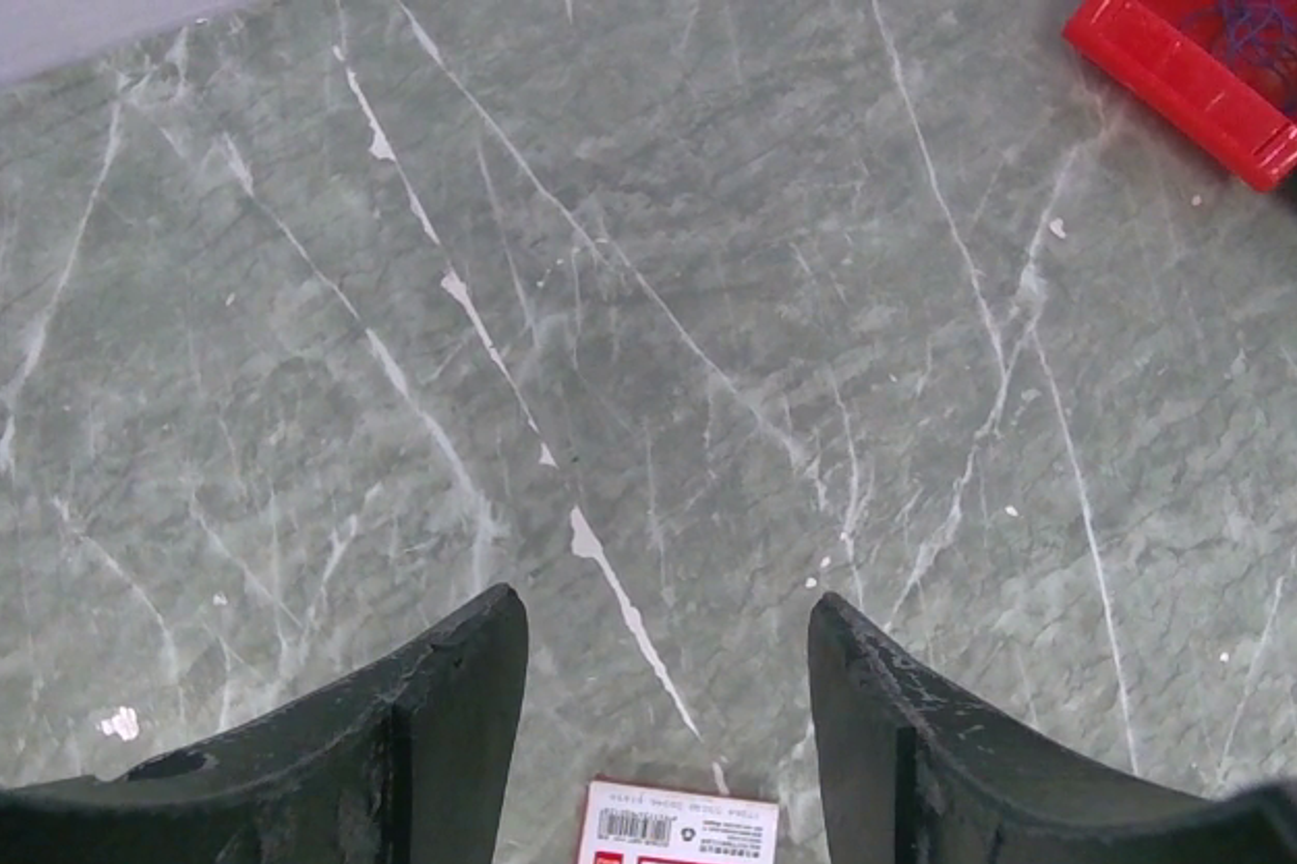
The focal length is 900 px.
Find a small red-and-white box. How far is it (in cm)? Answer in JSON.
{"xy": [676, 848], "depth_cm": 31.5}
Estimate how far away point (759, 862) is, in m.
0.317
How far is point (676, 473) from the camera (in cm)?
36.6
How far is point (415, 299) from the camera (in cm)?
37.1
